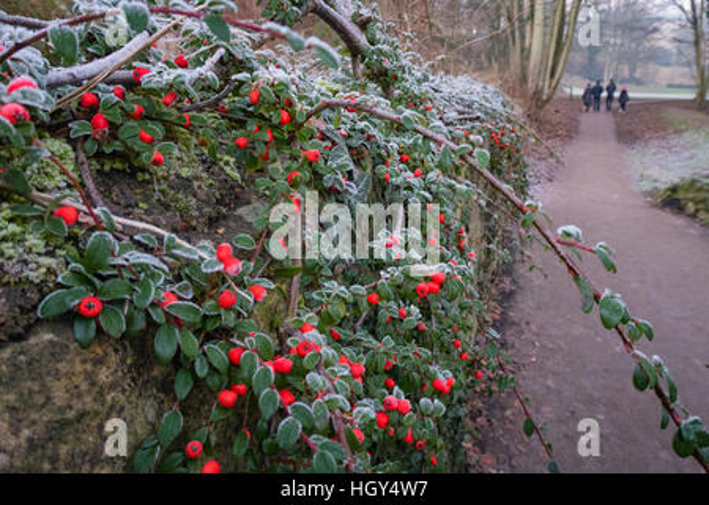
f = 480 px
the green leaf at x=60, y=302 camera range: 176 millimeters
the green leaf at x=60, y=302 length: 20 millimeters
